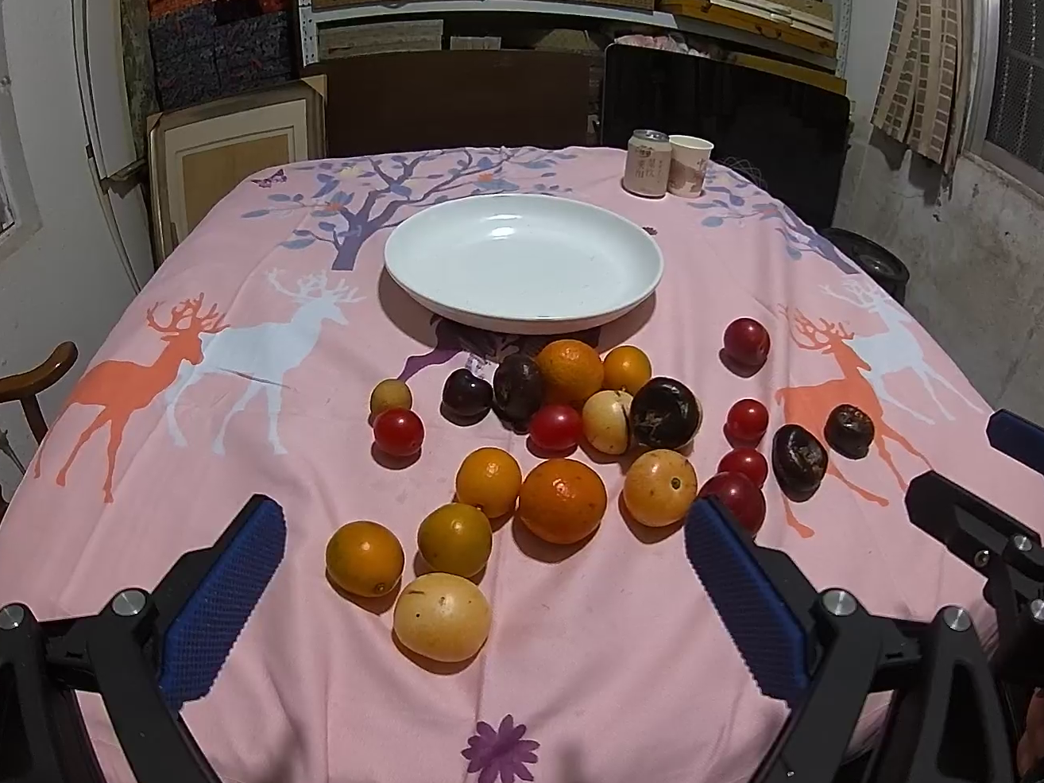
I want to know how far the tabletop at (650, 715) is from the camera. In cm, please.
16 centimeters
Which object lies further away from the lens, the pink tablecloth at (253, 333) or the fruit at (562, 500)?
the pink tablecloth
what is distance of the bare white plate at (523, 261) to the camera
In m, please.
0.48 meters
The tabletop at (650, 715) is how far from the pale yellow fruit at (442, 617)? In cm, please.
10 centimeters
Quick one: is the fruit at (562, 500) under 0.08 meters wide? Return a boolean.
true
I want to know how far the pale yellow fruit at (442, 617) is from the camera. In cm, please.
19 centimeters
